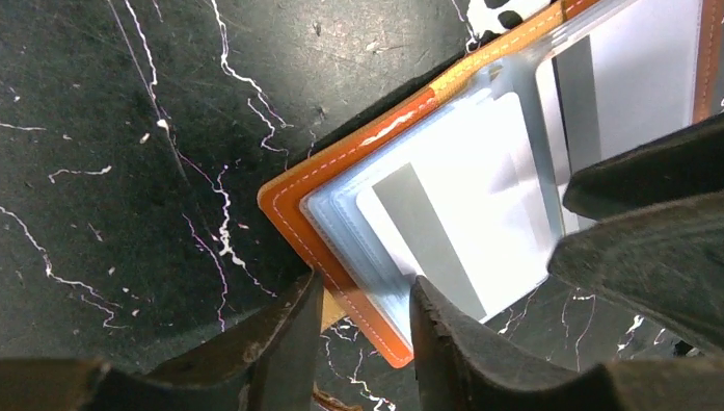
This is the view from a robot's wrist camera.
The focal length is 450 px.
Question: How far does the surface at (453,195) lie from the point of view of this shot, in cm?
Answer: 13.7 centimeters from the camera.

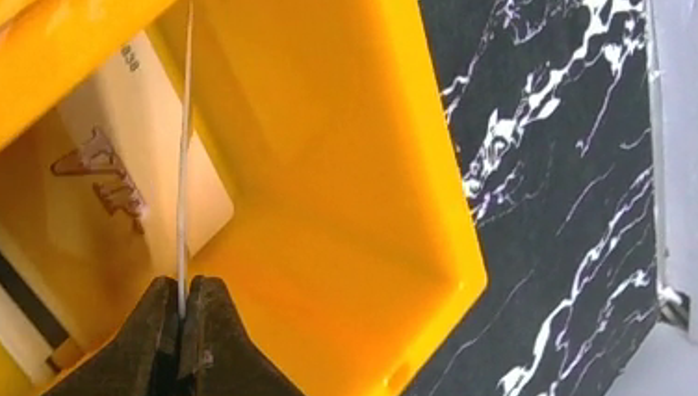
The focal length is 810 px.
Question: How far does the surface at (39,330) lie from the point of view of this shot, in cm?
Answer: 18.8 centimeters from the camera.

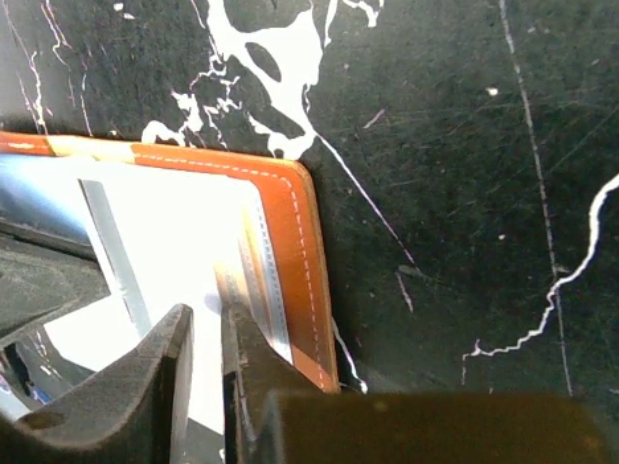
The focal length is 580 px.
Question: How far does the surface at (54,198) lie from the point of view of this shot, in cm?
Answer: 18.4 centimeters from the camera.

